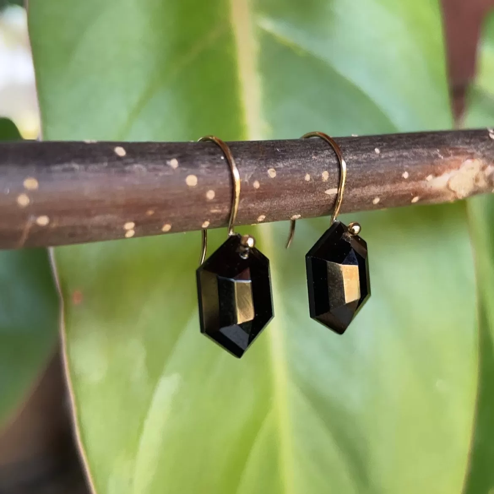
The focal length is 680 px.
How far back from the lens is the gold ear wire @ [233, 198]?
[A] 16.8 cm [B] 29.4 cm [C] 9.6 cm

C

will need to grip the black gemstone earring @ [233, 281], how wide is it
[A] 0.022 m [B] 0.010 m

B

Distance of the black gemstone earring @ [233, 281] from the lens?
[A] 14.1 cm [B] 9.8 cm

B

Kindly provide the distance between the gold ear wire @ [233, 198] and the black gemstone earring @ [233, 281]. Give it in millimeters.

12 mm.

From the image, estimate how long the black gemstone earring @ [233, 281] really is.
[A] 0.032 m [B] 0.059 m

A

